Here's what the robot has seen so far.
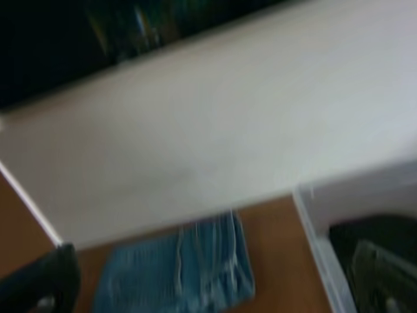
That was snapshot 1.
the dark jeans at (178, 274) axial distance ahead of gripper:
28.0 centimeters
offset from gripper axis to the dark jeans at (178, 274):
Left: 7.0 centimeters, down: 32.7 centimeters
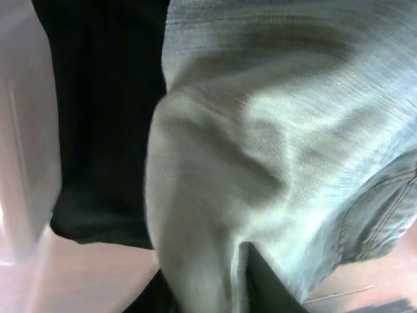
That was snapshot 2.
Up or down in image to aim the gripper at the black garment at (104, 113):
Up
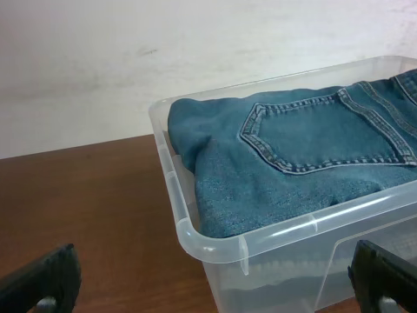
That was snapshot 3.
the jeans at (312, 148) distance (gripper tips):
21.5 centimeters
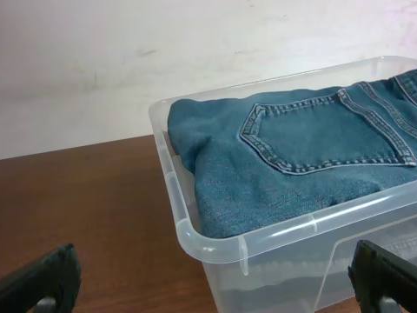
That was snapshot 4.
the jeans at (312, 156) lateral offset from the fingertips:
Right: 9.2 centimeters
